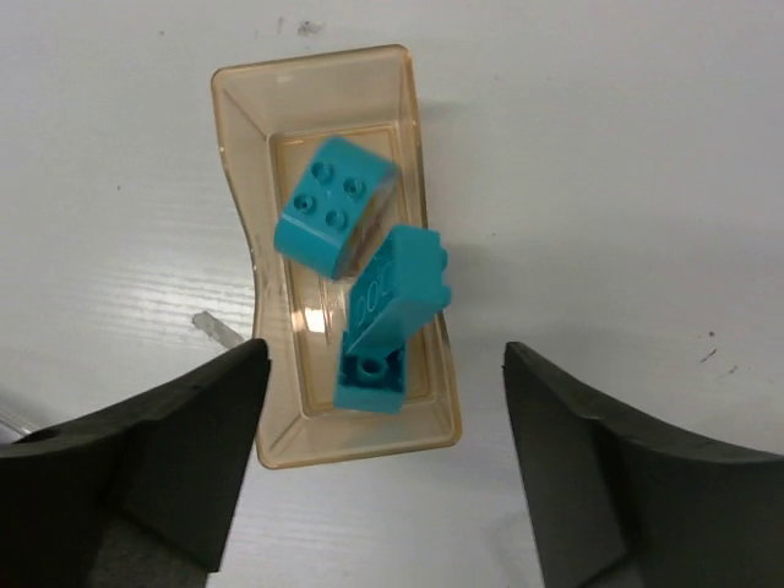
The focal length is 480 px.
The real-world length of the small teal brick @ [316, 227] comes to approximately 0.055 meters.
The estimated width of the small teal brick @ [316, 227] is 0.030 meters.
